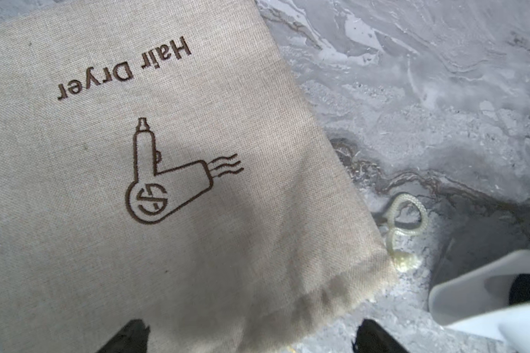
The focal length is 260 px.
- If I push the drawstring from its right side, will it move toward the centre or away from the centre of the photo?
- toward the centre
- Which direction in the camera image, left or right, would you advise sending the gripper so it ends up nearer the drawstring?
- right
